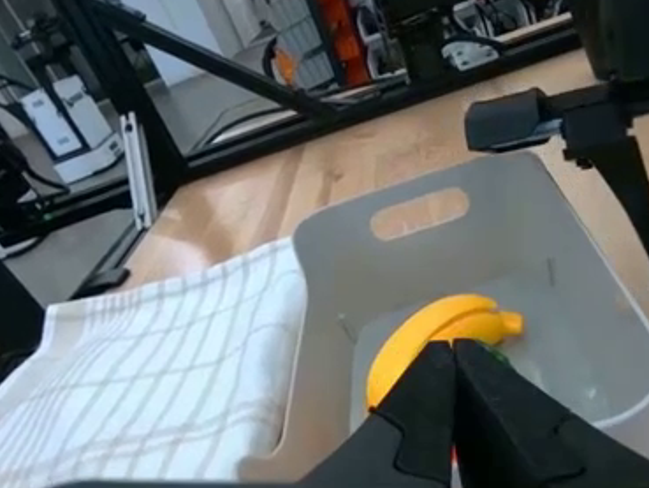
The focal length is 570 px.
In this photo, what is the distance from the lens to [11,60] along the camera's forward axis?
524.9 cm

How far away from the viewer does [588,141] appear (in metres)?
0.221

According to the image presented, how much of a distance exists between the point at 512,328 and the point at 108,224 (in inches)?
27.30

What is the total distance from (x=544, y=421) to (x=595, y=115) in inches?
7.47

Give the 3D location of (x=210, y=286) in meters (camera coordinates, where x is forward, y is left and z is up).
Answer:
(0.467, 0.089, -0.034)

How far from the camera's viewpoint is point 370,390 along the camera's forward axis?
0.266 metres

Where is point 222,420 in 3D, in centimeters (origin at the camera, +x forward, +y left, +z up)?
(29.3, 5.1, -9.0)

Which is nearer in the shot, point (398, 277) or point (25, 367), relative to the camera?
point (398, 277)

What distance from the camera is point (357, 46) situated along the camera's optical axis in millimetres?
2786

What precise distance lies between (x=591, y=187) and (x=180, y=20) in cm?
558.4

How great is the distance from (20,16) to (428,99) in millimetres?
5435

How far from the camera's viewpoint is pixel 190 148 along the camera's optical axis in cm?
83.7

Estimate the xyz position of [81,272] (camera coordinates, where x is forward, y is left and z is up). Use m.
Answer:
(0.710, 0.284, -0.034)

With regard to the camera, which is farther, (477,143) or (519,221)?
(519,221)

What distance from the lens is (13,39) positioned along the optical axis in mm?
5178

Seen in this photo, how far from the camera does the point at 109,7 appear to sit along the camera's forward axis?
2.277 feet

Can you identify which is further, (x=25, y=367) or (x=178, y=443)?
(x=25, y=367)

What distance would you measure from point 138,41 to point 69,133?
5.301 m

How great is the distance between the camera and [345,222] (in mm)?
324

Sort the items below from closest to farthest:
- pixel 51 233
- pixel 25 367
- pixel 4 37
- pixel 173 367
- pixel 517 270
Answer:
pixel 517 270 < pixel 173 367 < pixel 25 367 < pixel 51 233 < pixel 4 37

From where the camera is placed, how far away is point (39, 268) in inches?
142.47

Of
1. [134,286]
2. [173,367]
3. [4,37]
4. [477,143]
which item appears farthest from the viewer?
[4,37]

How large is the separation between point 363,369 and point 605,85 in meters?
0.189
